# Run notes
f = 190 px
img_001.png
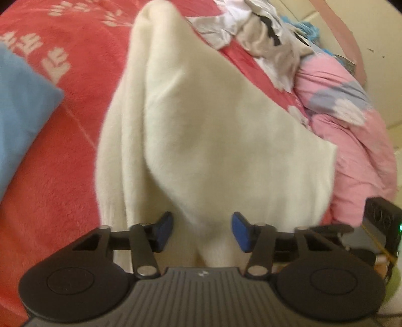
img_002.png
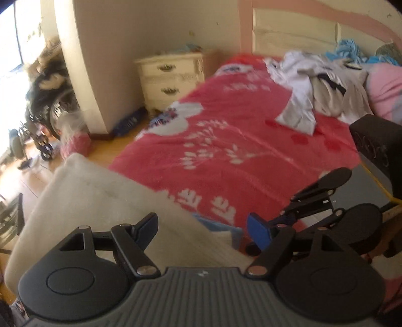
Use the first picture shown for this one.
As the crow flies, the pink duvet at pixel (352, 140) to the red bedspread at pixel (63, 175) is 699 millimetres.
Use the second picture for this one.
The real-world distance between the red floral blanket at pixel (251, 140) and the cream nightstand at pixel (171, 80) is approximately 1067 millimetres.
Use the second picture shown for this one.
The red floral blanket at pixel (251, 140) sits 395 millimetres from the camera.
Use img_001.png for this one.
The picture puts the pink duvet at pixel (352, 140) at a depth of 470 millimetres.
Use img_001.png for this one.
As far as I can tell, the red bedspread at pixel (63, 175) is 115 millimetres from the camera.
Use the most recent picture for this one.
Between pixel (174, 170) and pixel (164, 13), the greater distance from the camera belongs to pixel (164, 13).
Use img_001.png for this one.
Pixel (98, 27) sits 160 millimetres from the camera.
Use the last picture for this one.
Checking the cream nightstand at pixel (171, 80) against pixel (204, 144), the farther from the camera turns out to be the cream nightstand at pixel (171, 80).
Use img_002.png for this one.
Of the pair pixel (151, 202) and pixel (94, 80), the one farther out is pixel (94, 80).
